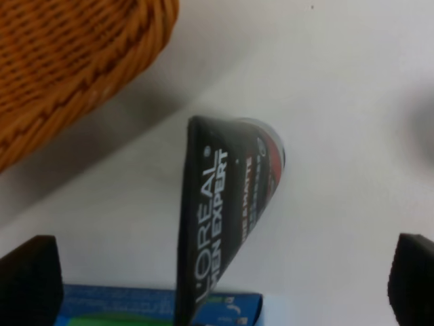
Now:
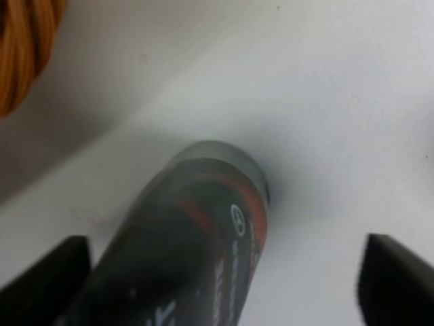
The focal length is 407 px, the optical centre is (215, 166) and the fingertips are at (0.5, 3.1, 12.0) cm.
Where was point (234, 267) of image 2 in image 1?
[257, 171]
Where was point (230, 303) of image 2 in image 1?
[254, 195]
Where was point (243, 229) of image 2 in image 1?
[264, 153]
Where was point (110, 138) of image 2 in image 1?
[177, 116]
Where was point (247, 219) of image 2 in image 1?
[267, 151]
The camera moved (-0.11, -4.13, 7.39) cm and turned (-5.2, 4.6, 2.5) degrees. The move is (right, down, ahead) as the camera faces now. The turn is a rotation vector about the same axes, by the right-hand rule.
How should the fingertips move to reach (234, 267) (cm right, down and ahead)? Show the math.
In image 1: (257, 171)
Lens distortion: small
With the camera's turn undone = (257, 171) rotated by (5.2, -4.6, -2.5) degrees = (224, 133)
Shift in y = 133 − 267 = -134 px
Pixels from centre = 133 − 166 = -33 px
Depth = (focal length × move down − pixels from centre × move ahead) / shift = (407 × (-4.13) − (-33) × 7.39) / (-134) = (-1680.91 − (-243.87)) / (-134) = -1437.04 / (-134) = 10.7 cm
Right of the camera = (x − centre x) × depth / focal length = (234 − 215) × 10.7 / 407 = 0.5 cm
Down from the camera = (y − centre y) × depth / focal length = (267 − 166) × 10.7 / 407 = 2.7 cm
Offset = (right, down, depth) − fingertips = (0.5, 2.7, 10.7) − (0.5, 3.1, 12.0) = (0.0, -0.4, -1.3) cm
Between the fingers? yes
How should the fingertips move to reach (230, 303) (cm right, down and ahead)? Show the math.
In image 1: (254, 195)
Lens distortion: small
With the camera's turn undone = (254, 195) rotated by (5.2, -4.6, -2.5) degrees = (222, 157)
Shift in y = 157 − 303 = -146 px
Pixels from centre = 157 − 166 = -9 px
Depth = (focal length × move down − pixels from centre × move ahead) / shift = (407 × (-4.13) − (-9) × 7.39) / (-146) = (-1680.91 − (-66.51)) / (-146) = -1614.4 / (-146) = 11.1 cm
Right of the camera = (x − centre x) × depth / focal length = (230 − 215) × 11.1 / 407 = 0.4 cm
Down from the camera = (y − centre y) × depth / focal length = (303 − 166) × 11.1 / 407 = 3.7 cm
Offset = (right, down, depth) − fingertips = (0.4, 3.7, 11.1) − (0.5, 3.1, 12.0) = (-0.1, 0.6, -0.9) cm
Between the fingers? yes
